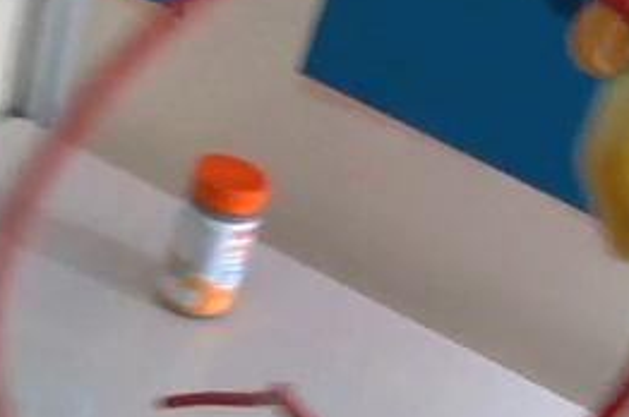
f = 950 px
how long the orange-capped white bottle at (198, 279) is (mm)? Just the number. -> 115
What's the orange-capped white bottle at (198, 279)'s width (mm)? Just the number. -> 52
